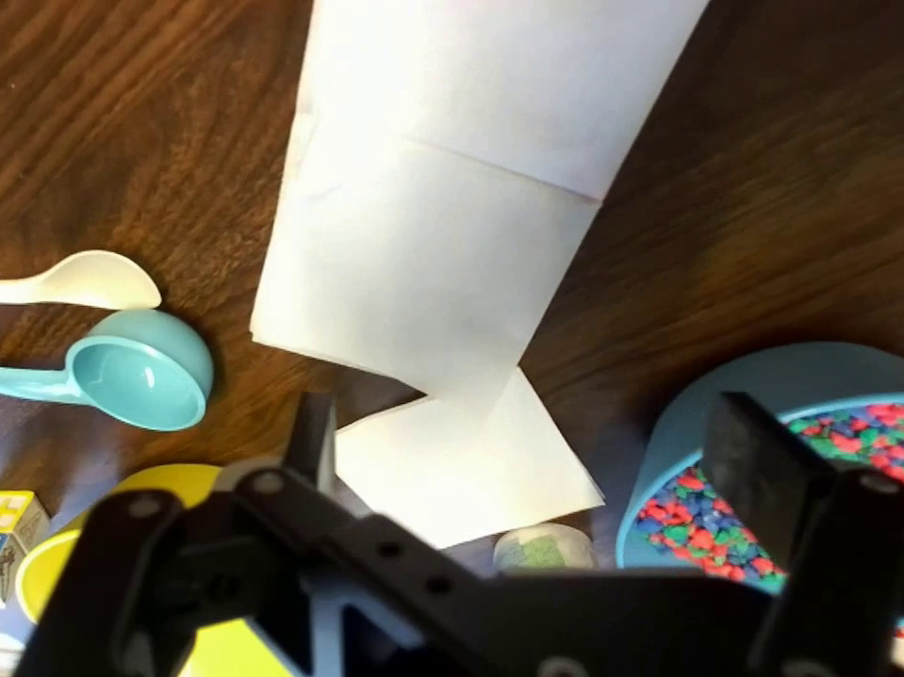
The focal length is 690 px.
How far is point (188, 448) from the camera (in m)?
0.384
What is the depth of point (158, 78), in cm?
24.9
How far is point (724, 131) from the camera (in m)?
0.247
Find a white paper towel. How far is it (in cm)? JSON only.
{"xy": [468, 476], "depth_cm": 38.3}
